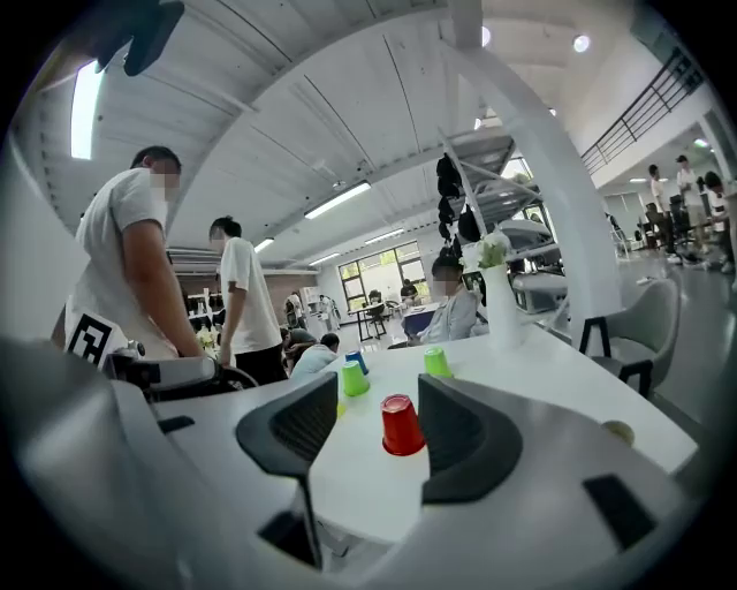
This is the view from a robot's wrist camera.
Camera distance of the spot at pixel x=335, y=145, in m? 1.78 metres
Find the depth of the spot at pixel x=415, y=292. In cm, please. 486 centimetres
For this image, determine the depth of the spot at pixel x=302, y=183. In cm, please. 231 centimetres
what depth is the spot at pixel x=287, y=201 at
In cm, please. 260 centimetres
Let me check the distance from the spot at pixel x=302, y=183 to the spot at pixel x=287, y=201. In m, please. 0.49 metres
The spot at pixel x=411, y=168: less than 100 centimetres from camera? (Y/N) N
